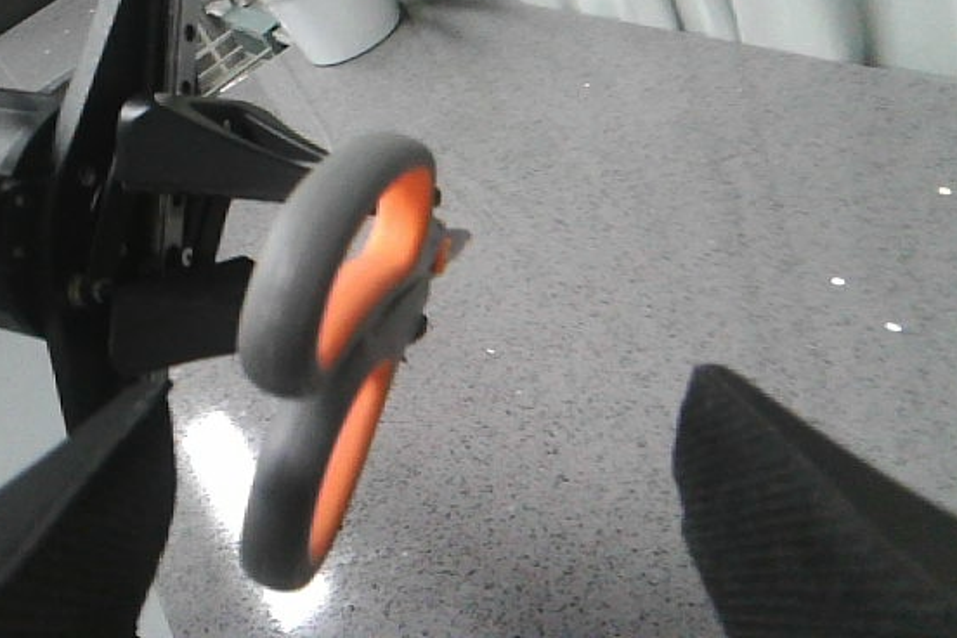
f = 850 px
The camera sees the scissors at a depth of 108 millimetres.
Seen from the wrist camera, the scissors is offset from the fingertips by 16 millimetres to the left.
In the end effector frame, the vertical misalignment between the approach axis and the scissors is 19 millimetres up.
